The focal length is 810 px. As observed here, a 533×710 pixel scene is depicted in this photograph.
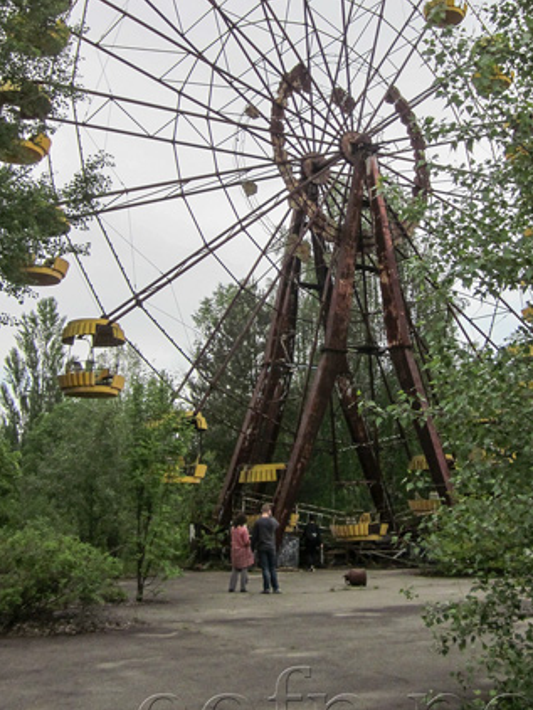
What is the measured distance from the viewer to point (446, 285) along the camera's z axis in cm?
503

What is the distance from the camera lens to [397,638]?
28.3ft

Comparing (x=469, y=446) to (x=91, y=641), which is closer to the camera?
(x=469, y=446)

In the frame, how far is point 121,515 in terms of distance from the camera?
48.9 feet

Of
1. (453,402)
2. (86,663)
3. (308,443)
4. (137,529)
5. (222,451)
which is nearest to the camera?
(453,402)

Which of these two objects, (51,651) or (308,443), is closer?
(51,651)

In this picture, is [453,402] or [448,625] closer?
[453,402]

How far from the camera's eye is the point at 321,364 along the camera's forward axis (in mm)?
18131

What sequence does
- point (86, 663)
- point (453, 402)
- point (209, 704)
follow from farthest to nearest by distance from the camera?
point (86, 663) → point (209, 704) → point (453, 402)

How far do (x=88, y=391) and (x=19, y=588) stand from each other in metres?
7.76

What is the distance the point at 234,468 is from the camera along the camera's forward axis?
68.0 feet

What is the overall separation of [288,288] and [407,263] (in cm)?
1590

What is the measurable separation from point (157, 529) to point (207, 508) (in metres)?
13.3

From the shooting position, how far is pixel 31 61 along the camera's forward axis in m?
8.84

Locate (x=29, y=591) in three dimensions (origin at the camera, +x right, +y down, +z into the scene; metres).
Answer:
(-2.63, 2.62, 9.31)

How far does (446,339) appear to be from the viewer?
16.6ft

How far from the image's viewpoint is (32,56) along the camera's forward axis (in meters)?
8.58

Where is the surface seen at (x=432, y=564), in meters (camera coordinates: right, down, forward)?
(3.61, 4.51, 17.73)

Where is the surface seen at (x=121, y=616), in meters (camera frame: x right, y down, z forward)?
(-1.86, 3.36, 10.76)

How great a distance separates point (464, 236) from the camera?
4.90 m

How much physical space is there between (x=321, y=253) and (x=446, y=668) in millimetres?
16530

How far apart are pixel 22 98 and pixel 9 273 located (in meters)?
2.06

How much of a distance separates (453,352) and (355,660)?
12.5ft
